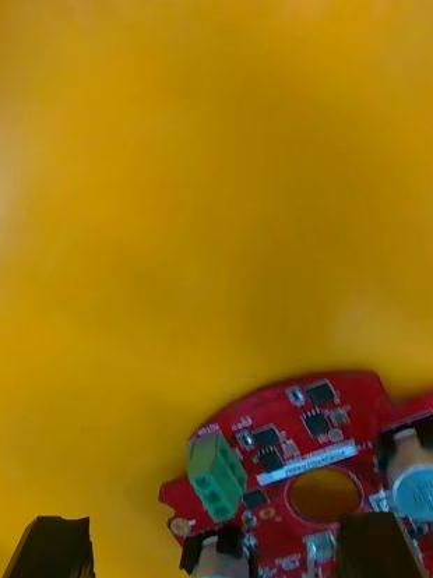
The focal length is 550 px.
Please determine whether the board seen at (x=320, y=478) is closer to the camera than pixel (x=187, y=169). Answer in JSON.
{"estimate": false}
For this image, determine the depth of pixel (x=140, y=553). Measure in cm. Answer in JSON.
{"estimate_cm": 17.8}
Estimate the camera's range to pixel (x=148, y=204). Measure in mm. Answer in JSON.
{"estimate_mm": 117}
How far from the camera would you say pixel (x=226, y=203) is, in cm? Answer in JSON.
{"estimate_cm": 11.5}
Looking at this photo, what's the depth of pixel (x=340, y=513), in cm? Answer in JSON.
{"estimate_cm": 15.6}
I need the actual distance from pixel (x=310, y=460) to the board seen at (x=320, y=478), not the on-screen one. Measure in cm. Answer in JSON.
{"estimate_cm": 1.0}
